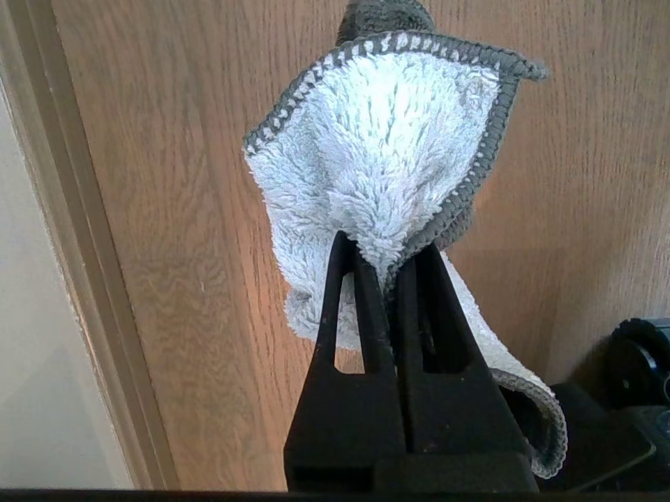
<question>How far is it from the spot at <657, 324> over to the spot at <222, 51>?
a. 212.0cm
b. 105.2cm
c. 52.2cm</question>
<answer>c</answer>
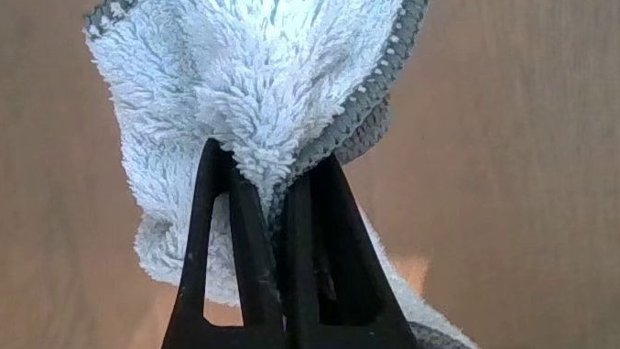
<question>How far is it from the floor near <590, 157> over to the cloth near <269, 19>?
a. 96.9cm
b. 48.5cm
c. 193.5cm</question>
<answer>b</answer>
